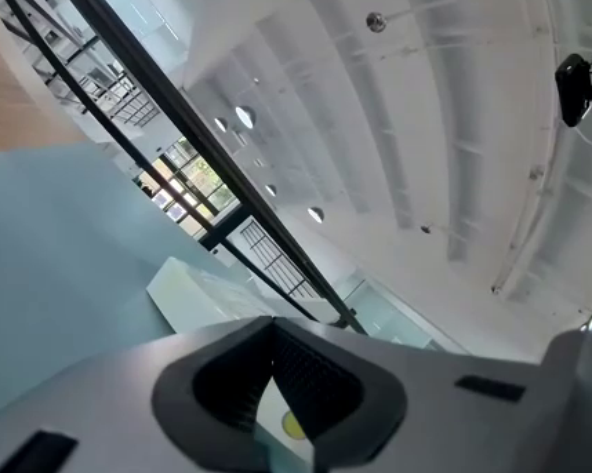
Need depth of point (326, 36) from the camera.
Roughly 2.6 metres from the viewpoint.
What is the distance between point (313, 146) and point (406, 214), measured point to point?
I'd say 2.9 metres.
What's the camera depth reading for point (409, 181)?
4.2 metres.
